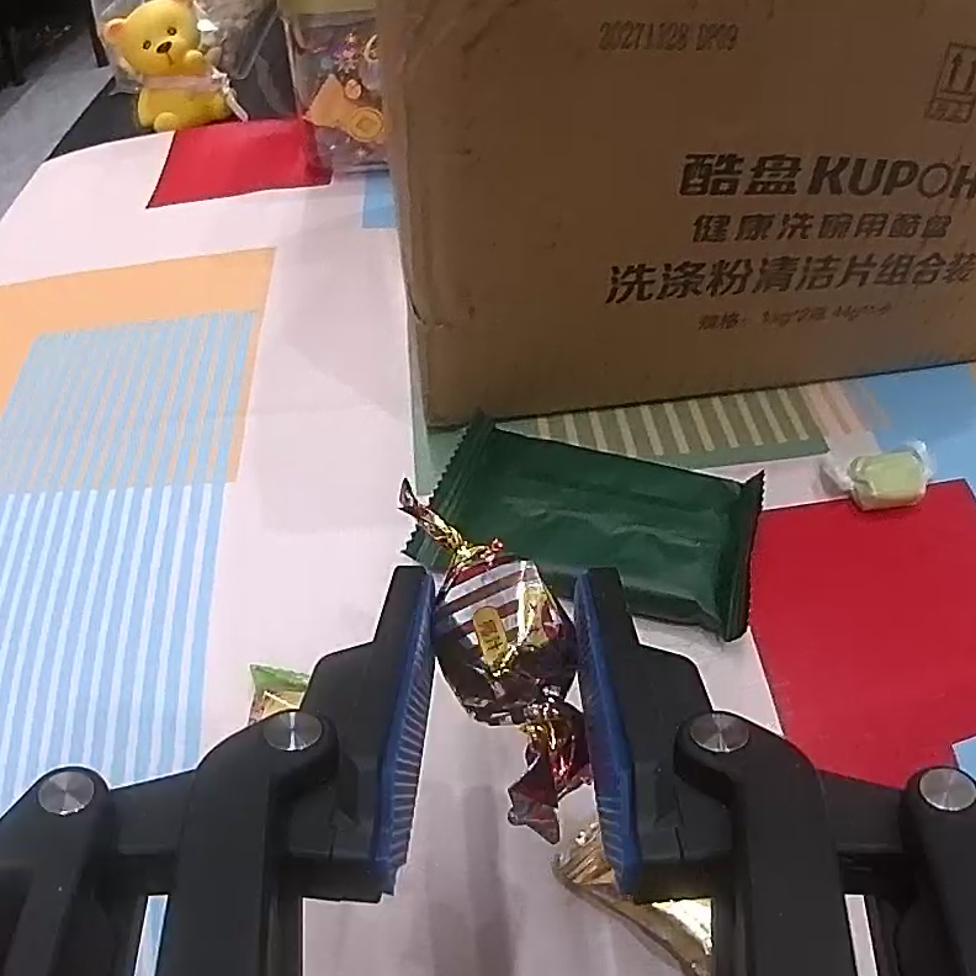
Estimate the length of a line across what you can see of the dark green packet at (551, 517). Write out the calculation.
Actual span ≈ 8.9 cm
Edges: (435, 493), (749, 558)
Span in pixels = √((749 − 435)² + (558 − 493)²) = 321 px
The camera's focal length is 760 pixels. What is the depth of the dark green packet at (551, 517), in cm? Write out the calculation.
Distance from the camera = focal length × actual span ÷ span in pixels = 760 × 8.9 ÷ 321 = 21.1 cm
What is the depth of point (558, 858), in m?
0.149
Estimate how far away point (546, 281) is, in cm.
19.9
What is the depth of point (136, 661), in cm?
18.1
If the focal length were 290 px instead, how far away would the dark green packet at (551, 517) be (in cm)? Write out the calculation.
Distance from the camera = focal length × actual span ÷ span in pixels = 290 × 8.9 ÷ 321 = 8.0 cm
